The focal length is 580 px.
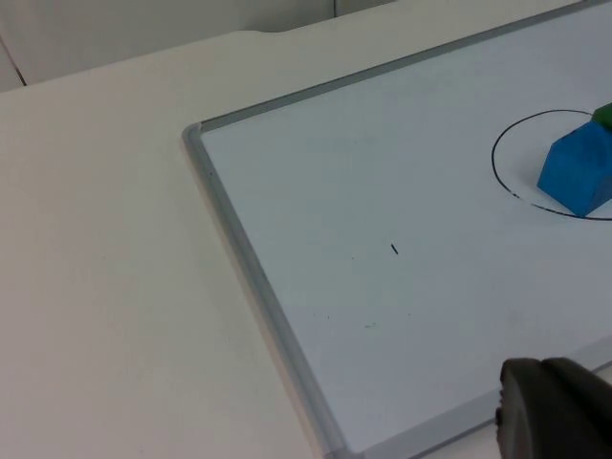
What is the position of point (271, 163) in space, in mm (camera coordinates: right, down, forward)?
(-37, -75, 567)

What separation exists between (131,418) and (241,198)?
0.710 feet

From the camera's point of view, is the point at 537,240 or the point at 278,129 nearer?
the point at 537,240

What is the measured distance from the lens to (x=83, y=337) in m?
0.45

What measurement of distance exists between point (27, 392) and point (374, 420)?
0.25 meters

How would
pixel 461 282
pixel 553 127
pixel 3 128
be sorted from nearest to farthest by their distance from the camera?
pixel 461 282 → pixel 553 127 → pixel 3 128

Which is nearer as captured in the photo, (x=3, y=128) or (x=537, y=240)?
(x=537, y=240)

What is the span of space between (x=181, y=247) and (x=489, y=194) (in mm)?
273

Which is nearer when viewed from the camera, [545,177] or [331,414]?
[331,414]

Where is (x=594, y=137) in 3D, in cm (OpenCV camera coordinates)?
(23.1, -8.4, 48.2)

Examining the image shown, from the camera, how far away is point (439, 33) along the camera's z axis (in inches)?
27.60

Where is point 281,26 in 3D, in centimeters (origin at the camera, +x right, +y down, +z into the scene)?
(-3.6, -27.7, 76.4)

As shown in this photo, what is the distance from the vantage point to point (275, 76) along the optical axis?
666 millimetres

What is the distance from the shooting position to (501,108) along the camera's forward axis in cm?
59.6

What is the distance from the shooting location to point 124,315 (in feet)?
1.52

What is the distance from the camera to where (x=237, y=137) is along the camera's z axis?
1.956 feet

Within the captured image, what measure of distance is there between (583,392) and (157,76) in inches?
25.92

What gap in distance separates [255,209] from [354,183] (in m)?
0.09

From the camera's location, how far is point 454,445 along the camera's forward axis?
1.249 ft

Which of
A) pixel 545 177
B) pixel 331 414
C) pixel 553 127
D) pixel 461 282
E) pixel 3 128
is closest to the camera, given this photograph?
pixel 331 414

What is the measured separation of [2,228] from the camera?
0.54 meters

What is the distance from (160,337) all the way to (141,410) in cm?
5.9

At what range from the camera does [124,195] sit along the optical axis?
55.3 cm
